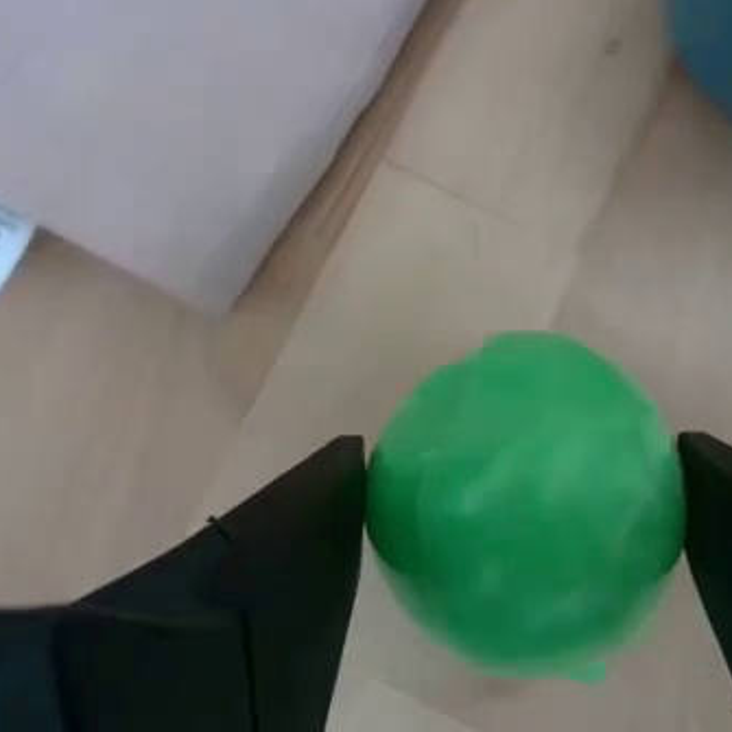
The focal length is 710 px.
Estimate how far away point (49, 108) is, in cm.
12.1
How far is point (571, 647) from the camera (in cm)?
8.0
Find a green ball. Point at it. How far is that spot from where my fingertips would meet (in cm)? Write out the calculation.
Where the fingertips would meet: at (518, 460), depth ≈ 10.9 cm
Green ball: at (523, 503), depth ≈ 7.8 cm
Ahead = object depth - fingertip depth = 7.8 - 10.9 = -3.1 cm
Right of the fingertips ≈ -0.2 cm
Down from the fingertips ≈ 0.0 cm
Total distance = √(ahead² + right² + down²) = √((-3.1)² + (-0.2)² + 0.0²) = 3.1 cm
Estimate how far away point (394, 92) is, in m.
0.14
